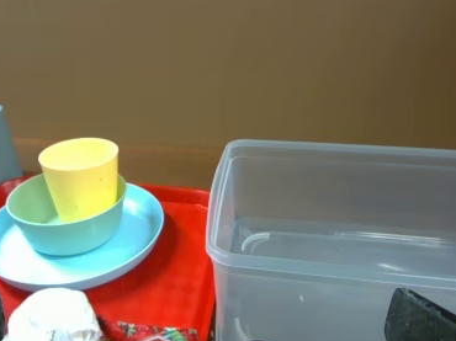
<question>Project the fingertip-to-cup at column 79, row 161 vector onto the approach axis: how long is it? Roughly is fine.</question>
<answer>28 centimetres.</answer>
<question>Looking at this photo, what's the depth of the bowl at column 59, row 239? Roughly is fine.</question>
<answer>36 centimetres.</answer>
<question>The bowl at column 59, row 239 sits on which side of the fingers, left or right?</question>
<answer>Left.</answer>
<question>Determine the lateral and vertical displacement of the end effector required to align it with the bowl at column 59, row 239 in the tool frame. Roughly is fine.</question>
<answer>Left by 12 centimetres; down by 14 centimetres.</answer>
